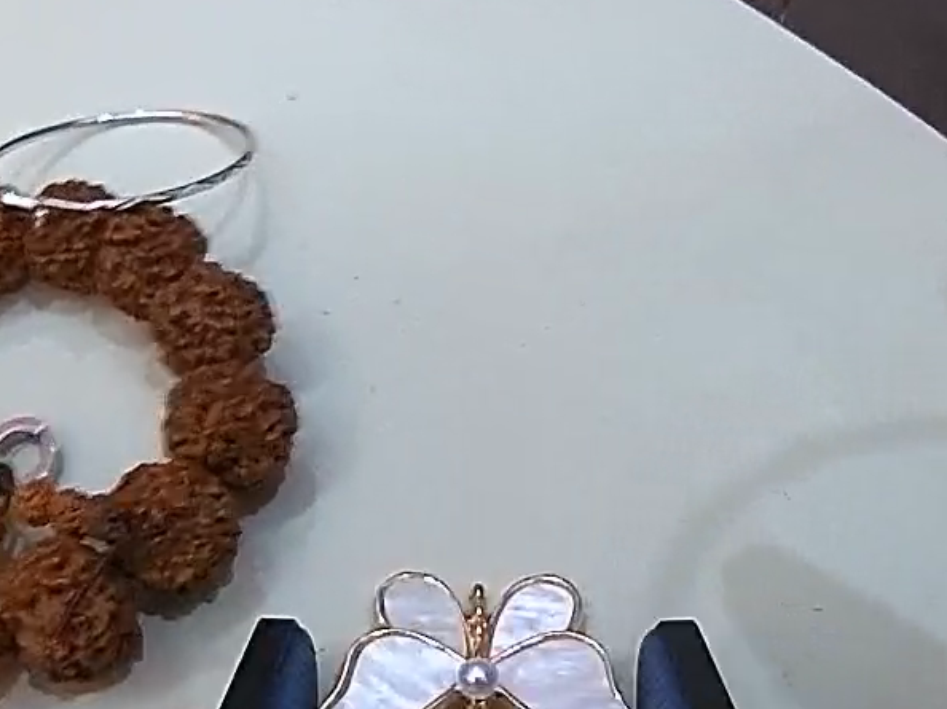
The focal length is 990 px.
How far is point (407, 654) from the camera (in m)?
0.12
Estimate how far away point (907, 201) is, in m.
0.18
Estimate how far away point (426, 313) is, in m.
0.16
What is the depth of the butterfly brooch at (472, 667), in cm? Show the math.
Physical span: about 3.3 cm
Opposite edges: (342, 669), (610, 666)
Span in pixels = sqrt((610 - 342)^2 + (669 - 666)^2) = 268 px
Depth = focal length * physical span / span in pixels = 990 * 3.3 / 268 = 12.2 cm
